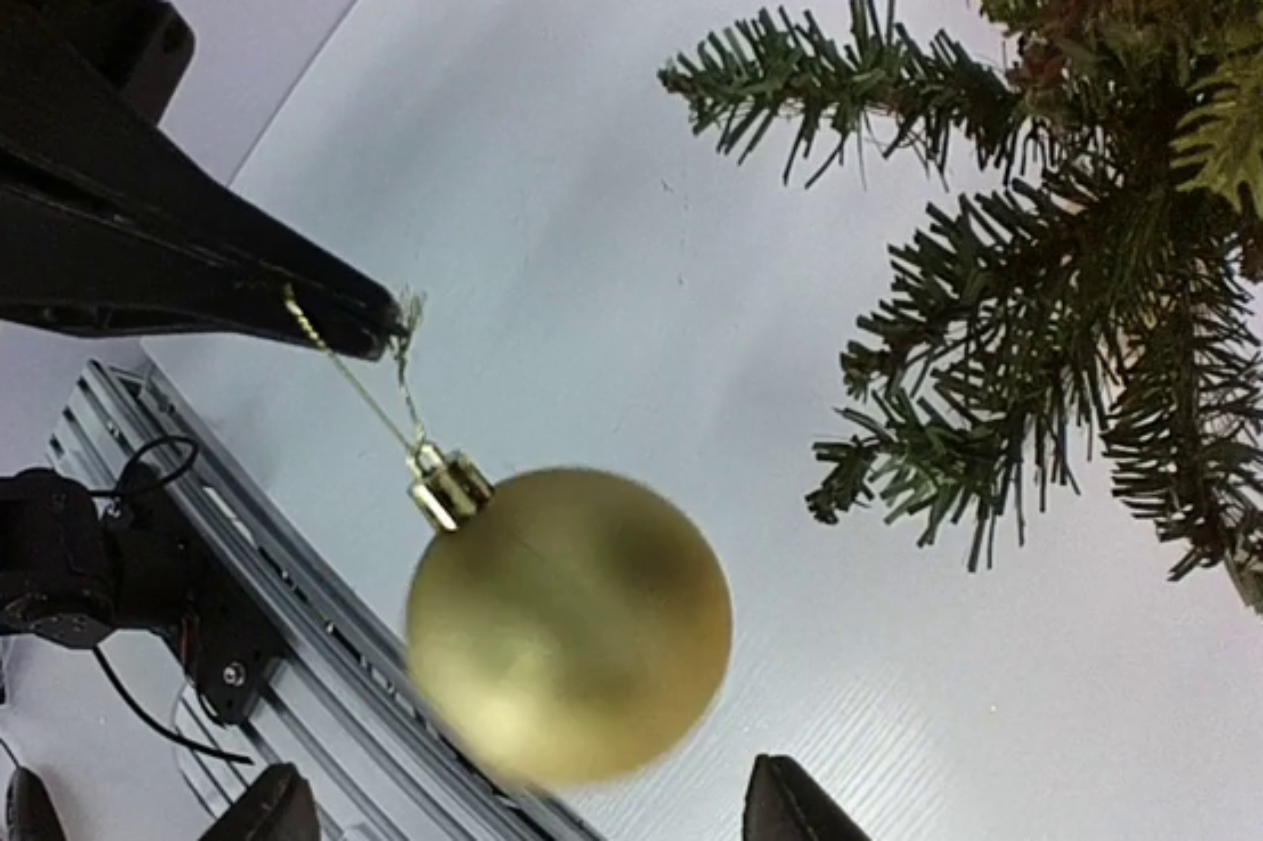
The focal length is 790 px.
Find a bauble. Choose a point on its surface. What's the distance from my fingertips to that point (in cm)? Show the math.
Where the fingertips would meet: at (530, 806), depth ≈ 9.3 cm
Bauble: at (571, 623), depth ≈ 11.6 cm
Forward = object depth - fingertip depth = 11.6 - 9.3 = 2.3 cm
Right of the fingertips ≈ 0.6 cm
Down from the fingertips ≈ -1.9 cm
Distance = sqrt(forward^2 + right^2 + down^2) = sqrt(2.3^2 + 0.6^2 + (-1.9)^2) = 3.0 cm
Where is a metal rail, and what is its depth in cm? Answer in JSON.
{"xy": [416, 794], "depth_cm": 36.5}
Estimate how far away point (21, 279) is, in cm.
9.3
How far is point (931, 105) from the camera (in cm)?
13.3
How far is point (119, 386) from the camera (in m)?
0.546
